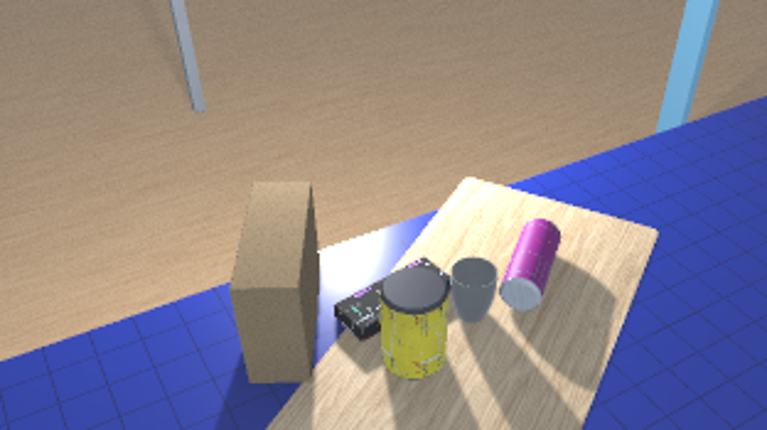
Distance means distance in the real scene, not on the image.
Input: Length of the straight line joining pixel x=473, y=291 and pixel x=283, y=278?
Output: about 8.8 inches
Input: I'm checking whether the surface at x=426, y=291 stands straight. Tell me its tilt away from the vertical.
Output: about 89°
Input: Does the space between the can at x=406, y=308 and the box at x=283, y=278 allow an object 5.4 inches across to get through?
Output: no
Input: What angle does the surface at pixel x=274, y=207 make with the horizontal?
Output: about 0°
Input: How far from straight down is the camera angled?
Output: about 53°
